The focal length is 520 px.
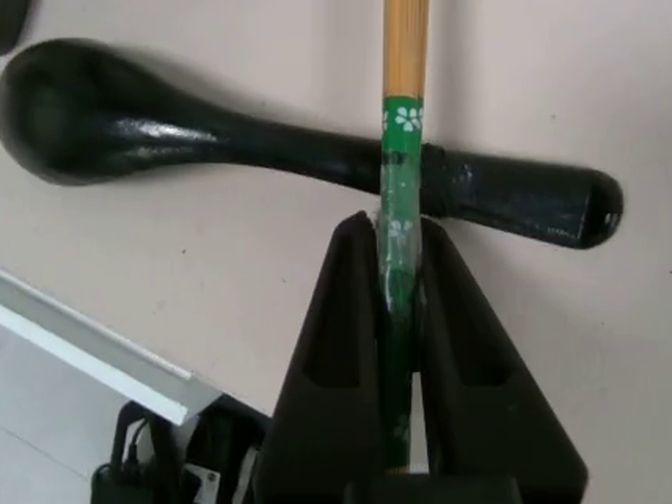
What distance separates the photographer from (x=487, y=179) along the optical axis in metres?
0.117

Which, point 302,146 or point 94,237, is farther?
point 94,237

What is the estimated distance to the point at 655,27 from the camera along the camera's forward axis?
117 millimetres

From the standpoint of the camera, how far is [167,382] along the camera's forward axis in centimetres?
44.1

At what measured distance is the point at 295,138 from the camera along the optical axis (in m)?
0.113

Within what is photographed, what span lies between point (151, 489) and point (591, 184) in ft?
2.544

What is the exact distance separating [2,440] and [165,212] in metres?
1.289

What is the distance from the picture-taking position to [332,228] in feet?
0.438

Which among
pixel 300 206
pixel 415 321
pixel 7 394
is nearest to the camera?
pixel 415 321

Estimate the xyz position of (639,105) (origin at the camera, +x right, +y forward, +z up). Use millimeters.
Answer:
(73, 119, 35)

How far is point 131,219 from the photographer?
14.5 cm

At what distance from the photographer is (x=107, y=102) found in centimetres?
11.8

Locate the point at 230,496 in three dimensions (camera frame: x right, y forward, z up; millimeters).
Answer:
(-165, 793, -380)

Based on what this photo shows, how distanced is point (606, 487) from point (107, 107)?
151 mm

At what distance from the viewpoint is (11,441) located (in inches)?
44.78

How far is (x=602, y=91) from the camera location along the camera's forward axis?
0.394 feet

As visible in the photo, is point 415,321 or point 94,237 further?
point 94,237

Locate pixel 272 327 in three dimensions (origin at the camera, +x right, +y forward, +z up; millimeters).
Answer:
(-17, 138, -20)

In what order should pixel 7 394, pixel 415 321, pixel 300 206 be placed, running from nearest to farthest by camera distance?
pixel 415 321
pixel 300 206
pixel 7 394

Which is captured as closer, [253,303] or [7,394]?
[253,303]

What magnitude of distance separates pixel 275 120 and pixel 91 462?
118.5cm

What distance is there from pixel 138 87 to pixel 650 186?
4.83 inches
